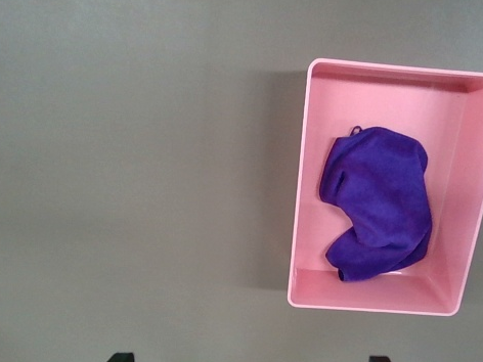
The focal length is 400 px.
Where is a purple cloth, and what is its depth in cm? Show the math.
Location: (376, 166)
Edge pixels: (370, 128), (380, 273)
Apparent span = √((380 - 370)² + (273 - 128)²) = 145 px
True span ≈ 22.4 cm
Distance = focal length · true span / apparent span = 400 · 22.4 / 145 = 61.8 cm
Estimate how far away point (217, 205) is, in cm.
60.7
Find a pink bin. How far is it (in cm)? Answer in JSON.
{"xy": [455, 110], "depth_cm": 56.3}
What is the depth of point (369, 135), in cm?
56.5
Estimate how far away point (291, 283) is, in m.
0.55
